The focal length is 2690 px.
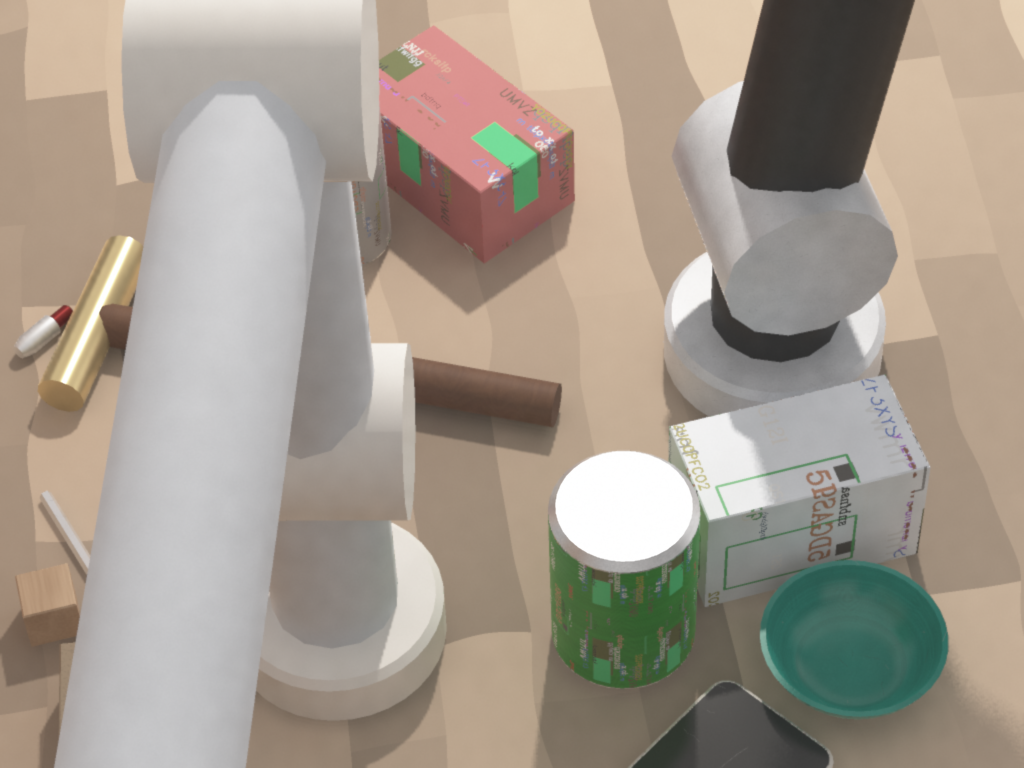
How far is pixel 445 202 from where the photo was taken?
5.072ft

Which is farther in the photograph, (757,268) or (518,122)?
(518,122)

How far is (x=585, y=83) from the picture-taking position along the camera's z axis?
164.4 centimetres

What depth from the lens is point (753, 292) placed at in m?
1.379

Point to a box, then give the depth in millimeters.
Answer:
(470,145), 1529 millimeters

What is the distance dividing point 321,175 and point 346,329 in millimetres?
143

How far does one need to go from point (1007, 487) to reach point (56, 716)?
20.29 inches

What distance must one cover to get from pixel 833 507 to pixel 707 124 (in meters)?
0.212

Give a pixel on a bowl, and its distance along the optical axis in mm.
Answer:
[854, 639], 1376 mm

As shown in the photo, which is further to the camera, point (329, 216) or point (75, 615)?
point (75, 615)

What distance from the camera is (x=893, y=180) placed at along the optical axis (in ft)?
5.199

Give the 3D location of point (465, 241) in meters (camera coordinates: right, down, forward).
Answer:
(-0.027, -0.082, 1.554)

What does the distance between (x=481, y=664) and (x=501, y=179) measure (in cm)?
29.2

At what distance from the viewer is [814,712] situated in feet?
4.440

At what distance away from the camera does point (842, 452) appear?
136.2cm

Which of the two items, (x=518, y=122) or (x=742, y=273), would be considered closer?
(x=742, y=273)

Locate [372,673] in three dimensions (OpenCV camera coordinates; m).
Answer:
(-0.069, 0.144, 1.335)

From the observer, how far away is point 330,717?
1.352m

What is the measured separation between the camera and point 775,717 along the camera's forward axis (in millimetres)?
1342
